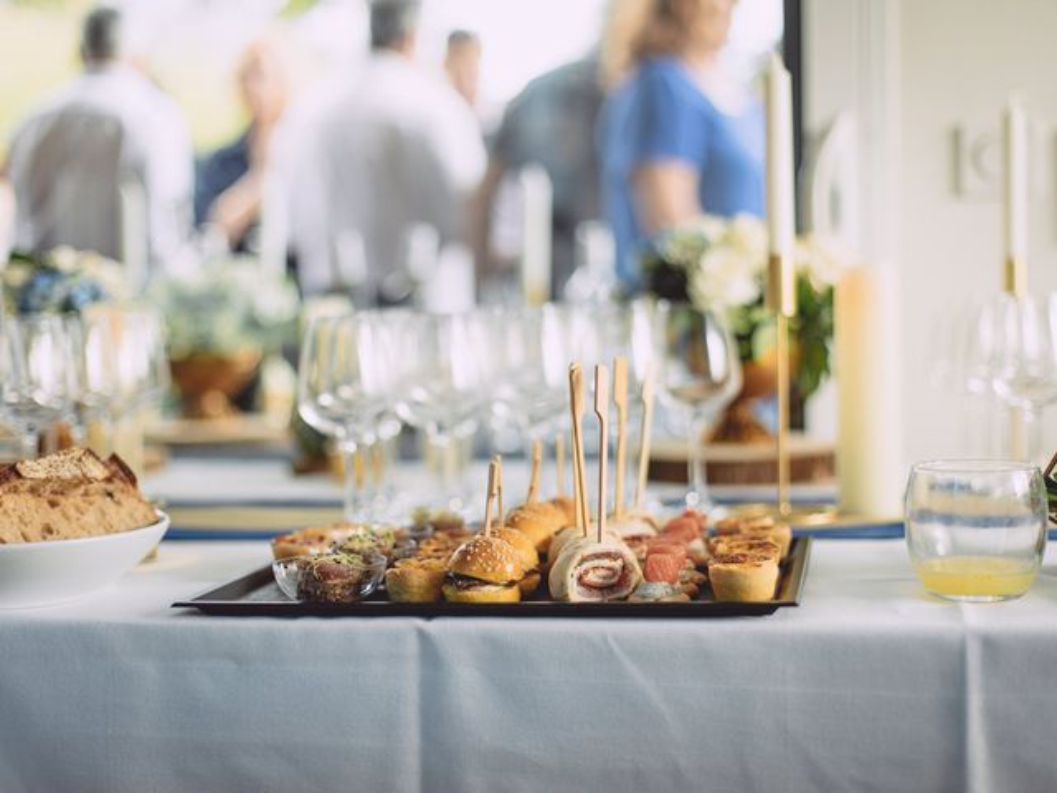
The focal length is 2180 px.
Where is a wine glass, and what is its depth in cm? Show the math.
Position in the image: (696, 379)
Edges: (689, 306), (704, 508)
Apparent size = sqrt((704 - 689)**2 + (508 - 306)**2) = 203 px
Physical size ~ 17.8 cm
Distance = focal length * physical size / apparent size = 2180 * 17.8 / 203 = 191.2 cm
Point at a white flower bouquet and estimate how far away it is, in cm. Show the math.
Position in the image: (742, 286)
Edges: (654, 237), (831, 332)
Apparent size = sqrt((831 - 654)**2 + (332 - 237)**2) = 201 px
Physical size ~ 21.5 cm
Distance = focal length * physical size / apparent size = 2180 * 21.5 / 201 = 233.2 cm
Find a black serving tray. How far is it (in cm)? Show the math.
Position in the image: (276, 602)
Edges: (172, 607), (796, 597)
Apparent size = sqrt((796 - 172)**2 + (607 - 597)**2) = 624 px
Physical size ~ 42.9 cm
Distance = focal length * physical size / apparent size = 2180 * 42.9 / 624 = 149.9 cm
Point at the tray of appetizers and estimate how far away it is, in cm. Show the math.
Position in the image: (535, 552)
Edges: (179, 607), (808, 542)
Apparent size = sqrt((808 - 179)**2 + (607 - 542)**2) = 632 px
Physical size ~ 43.3 cm
Distance = focal length * physical size / apparent size = 2180 * 43.3 / 632 = 149.4 cm
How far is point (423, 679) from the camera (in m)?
1.453
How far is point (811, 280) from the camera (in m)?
2.312
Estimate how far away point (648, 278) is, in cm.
242.9
